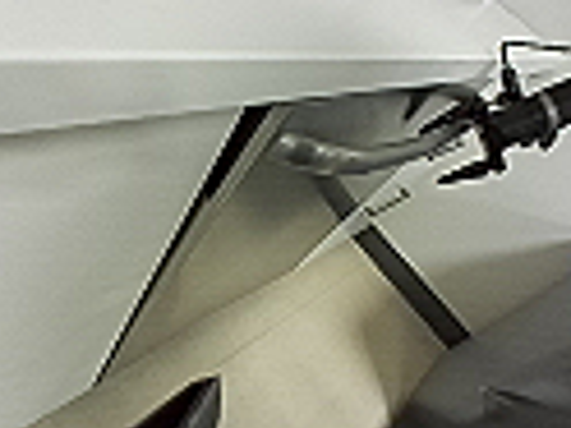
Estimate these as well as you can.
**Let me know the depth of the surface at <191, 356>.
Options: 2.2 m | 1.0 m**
1.0 m

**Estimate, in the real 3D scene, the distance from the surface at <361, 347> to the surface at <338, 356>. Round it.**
0.1 m

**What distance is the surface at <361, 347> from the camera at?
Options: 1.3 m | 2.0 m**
1.3 m

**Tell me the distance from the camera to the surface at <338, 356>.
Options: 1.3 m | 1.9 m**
1.3 m

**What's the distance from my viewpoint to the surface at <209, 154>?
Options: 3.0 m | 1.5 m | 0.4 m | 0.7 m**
0.4 m

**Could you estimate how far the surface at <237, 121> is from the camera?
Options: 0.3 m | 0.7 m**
0.3 m

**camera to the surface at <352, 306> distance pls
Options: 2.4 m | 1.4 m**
1.4 m

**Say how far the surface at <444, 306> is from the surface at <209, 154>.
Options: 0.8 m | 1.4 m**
1.4 m

